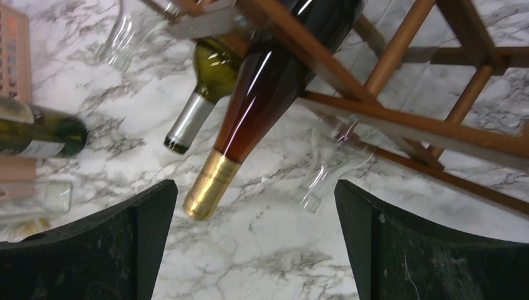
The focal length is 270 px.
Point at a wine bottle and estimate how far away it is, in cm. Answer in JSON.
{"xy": [43, 134], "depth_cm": 35.8}
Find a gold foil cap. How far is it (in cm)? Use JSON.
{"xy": [221, 168], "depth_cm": 22.4}
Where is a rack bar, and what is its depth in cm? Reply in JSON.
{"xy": [475, 87], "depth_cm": 22.8}
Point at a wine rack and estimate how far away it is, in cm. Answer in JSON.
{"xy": [221, 17], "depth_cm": 17.8}
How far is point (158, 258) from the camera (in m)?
0.125
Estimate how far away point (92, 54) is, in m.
0.441
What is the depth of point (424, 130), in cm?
13.9
